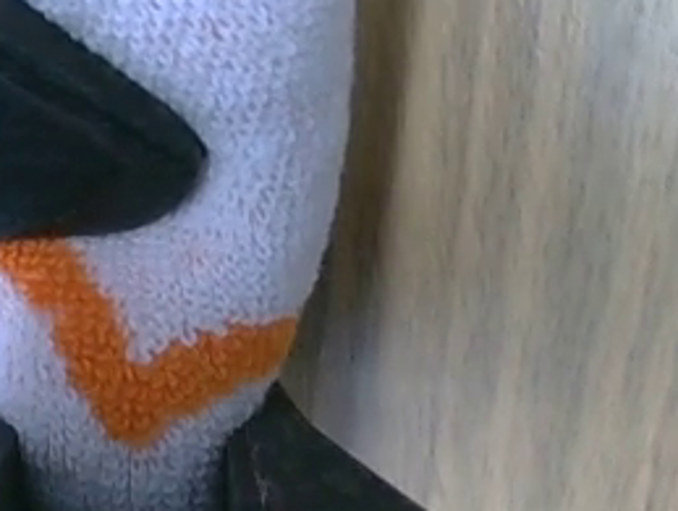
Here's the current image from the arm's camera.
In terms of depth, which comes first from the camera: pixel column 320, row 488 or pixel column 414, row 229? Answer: pixel column 320, row 488
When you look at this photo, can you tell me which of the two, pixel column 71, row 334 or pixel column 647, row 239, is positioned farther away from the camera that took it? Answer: pixel column 647, row 239
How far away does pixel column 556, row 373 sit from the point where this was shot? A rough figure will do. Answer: about 15 centimetres
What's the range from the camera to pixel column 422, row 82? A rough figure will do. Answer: about 13 centimetres
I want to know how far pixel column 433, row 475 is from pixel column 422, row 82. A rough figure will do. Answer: about 6 centimetres
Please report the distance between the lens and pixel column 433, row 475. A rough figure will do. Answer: about 16 centimetres
